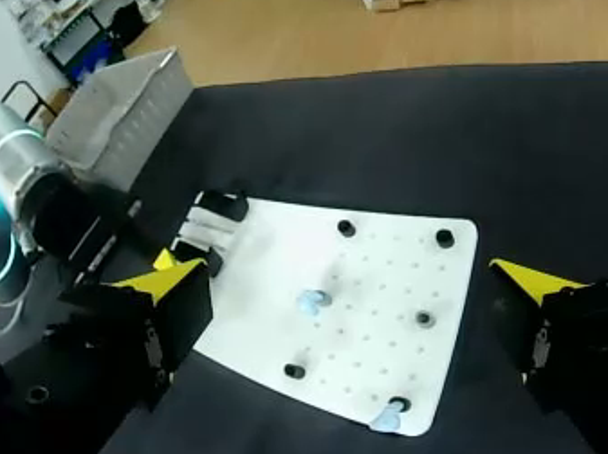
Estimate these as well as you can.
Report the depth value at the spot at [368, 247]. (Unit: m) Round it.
0.30 m
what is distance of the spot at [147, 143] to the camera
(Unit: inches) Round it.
21 in
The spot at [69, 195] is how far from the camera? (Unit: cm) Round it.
30 cm
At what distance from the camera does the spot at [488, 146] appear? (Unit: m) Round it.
0.29 m
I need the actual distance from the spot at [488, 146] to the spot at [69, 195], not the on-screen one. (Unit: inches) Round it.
14 in
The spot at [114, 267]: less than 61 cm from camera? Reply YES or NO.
YES
